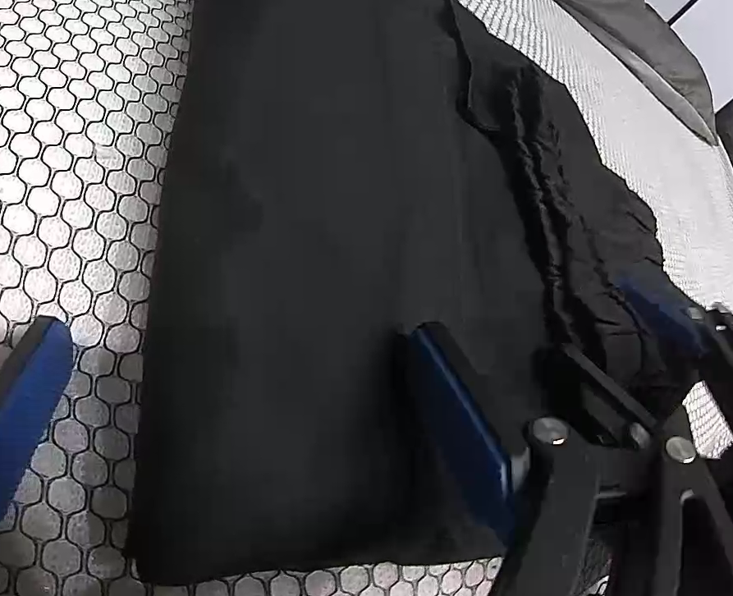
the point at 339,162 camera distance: 14.4 centimetres
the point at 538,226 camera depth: 20.9 centimetres
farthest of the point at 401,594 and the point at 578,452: the point at 401,594
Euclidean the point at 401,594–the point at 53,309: 13.1 centimetres
